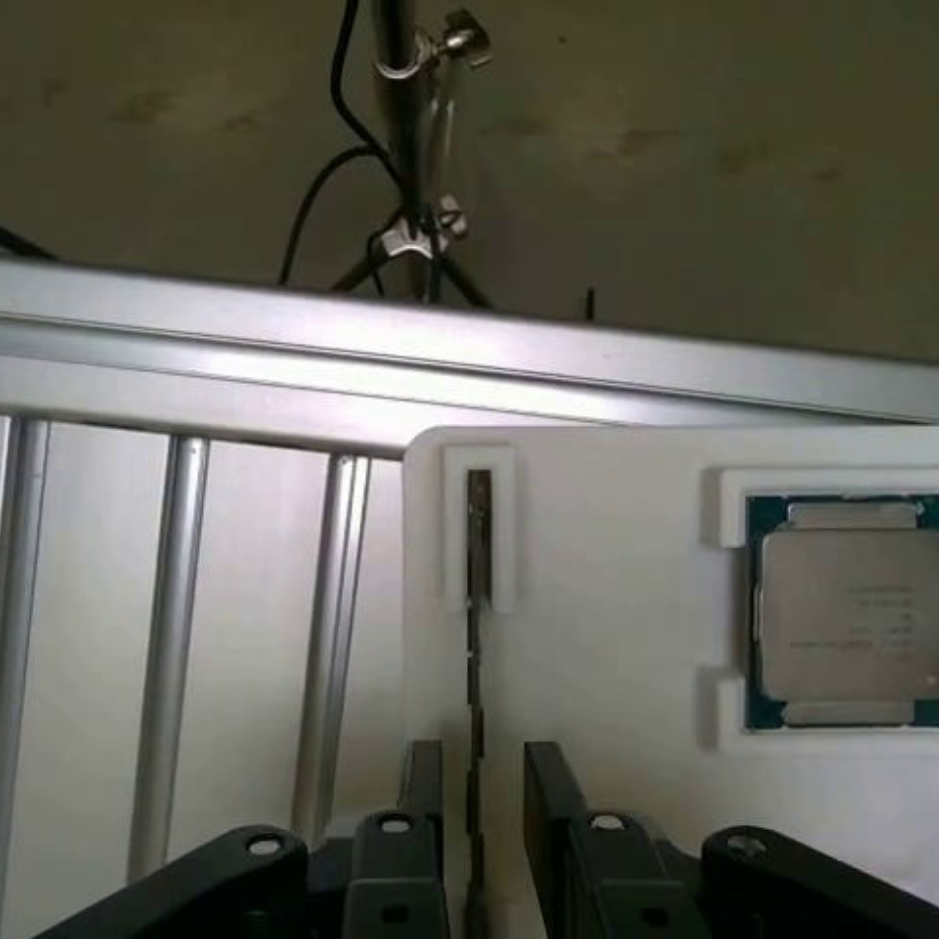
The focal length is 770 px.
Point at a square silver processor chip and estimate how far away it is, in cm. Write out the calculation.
Position in the image: (853, 605)
Edges: (853, 531), (853, 701)
Size in the image = 701 - 531 = 170 px
Physical size ≈ 3.8 cm
Depth = focal length × physical size / size in the image = 770 × 3.8 / 170 = 17.2 cm
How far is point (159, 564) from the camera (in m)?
0.19
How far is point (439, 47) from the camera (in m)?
0.36
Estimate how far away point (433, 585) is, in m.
0.18
